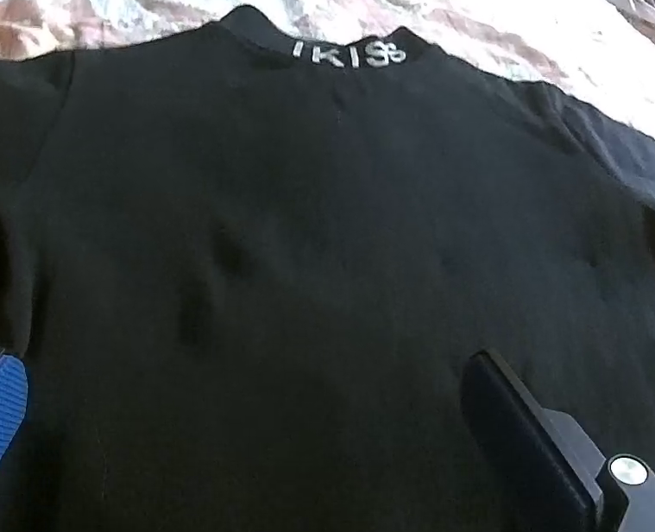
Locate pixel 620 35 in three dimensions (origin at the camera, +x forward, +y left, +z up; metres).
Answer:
(0.570, -0.395, 0.279)

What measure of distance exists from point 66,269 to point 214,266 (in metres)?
0.066

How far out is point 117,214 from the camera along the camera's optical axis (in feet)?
0.768

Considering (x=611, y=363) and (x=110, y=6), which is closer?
(x=611, y=363)

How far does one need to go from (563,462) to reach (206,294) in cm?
17.2

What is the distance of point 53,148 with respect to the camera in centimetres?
24.4

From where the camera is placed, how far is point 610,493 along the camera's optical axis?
0.238 feet

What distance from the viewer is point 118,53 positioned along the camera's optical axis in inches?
11.82

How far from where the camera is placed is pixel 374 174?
11.56 inches

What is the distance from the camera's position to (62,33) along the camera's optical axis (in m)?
0.323

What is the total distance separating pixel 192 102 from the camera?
29.2 cm

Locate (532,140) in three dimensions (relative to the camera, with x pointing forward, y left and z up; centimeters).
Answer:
(35.4, -14.9, 8.5)

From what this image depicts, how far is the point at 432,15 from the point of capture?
461mm

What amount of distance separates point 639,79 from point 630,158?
209 millimetres

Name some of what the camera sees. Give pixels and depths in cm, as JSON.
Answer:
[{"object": "small black sweater", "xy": [284, 223], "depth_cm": 25.9}]

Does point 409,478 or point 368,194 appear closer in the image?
point 409,478

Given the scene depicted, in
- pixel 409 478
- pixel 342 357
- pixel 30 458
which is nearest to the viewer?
pixel 30 458

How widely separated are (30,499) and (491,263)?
0.240 meters
